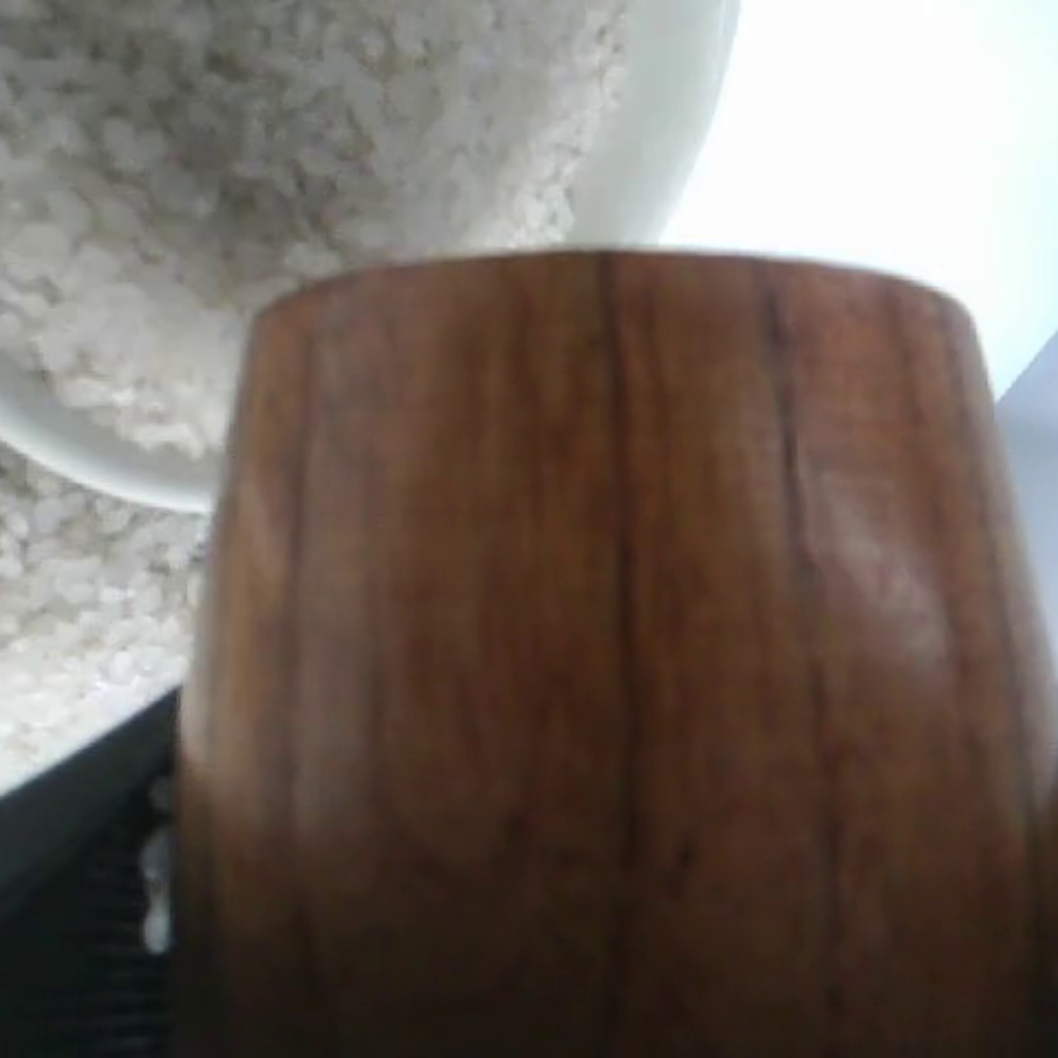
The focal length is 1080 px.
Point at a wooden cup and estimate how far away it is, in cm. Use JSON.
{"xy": [607, 660], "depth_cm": 7.0}
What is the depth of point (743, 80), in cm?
25.7
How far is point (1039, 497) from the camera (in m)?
0.626
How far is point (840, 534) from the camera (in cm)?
7.5
